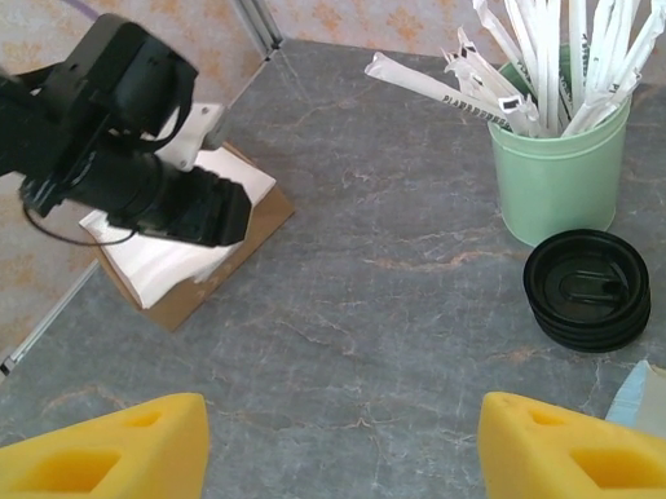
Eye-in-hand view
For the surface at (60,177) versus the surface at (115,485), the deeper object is the surface at (60,177).
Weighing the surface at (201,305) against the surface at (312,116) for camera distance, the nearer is the surface at (201,305).
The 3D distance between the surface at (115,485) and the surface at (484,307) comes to 44 centimetres.
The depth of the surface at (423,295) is 50 centimetres.
